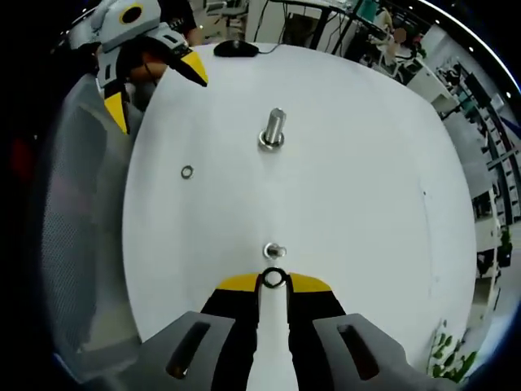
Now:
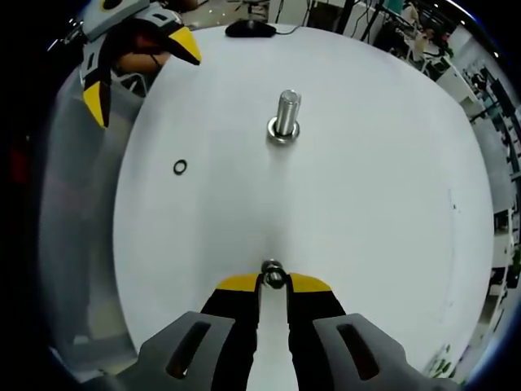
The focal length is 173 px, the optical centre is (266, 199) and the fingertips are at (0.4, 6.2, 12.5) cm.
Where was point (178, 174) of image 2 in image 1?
[185, 178]
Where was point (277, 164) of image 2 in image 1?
[268, 169]
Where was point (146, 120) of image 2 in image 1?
[149, 130]
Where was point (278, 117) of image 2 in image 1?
[267, 129]
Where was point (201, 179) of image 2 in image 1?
[205, 184]
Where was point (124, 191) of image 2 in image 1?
[133, 195]
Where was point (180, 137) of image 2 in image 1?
[184, 146]
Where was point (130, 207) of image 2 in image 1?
[140, 209]
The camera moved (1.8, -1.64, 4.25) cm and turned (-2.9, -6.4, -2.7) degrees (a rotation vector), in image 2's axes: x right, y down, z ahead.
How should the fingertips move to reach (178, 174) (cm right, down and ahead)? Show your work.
In image 1: (185, 178)
Lens distortion: small
Without the rotation = (185, 178) rotated by (2.9, 6.4, 2.7) degrees = (208, 167)
Disparity in x = 208 - 178 = 30 px
Pixels from centre = 208 - 266 = -58 px
Depth = (focal length * move right - pixels from centre * move ahead) / disparity = (173 * 1.8 - (-58) * 4.25) / 30 = (311.4 - (-246.5)) / 30 = 557.9 / 30 = 18.6 cm
Right of the camera ~ -10.5 cm
Down from the camera ~ -3.0 cm
Offset = (right, down, depth) - fingertips = (-10.5, -3.0, 18.6) - (0.4, 6.2, 12.5) = (-10.9, -9.2, 6.1) cm
Between the fingers? no
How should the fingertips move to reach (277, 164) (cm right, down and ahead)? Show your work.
In image 1: (268, 169)
Lens distortion: too large to triangulate
Depth ~ 18.3 cm
Right of the camera = (x - centre x) * depth / focal length = (277 - 266) * 18.3 / 173 = 1.2 cm
Down from the camera = (y - centre y) * depth / focal length = (164 - 199) * 18.3 / 173 = -3.7 cm
Offset = (right, down, depth) - fingertips = (1.2, -3.7, 18.3) - (0.4, 6.2, 12.5) = (0.8, -9.9, 5.8) cm
Between the fingers? no
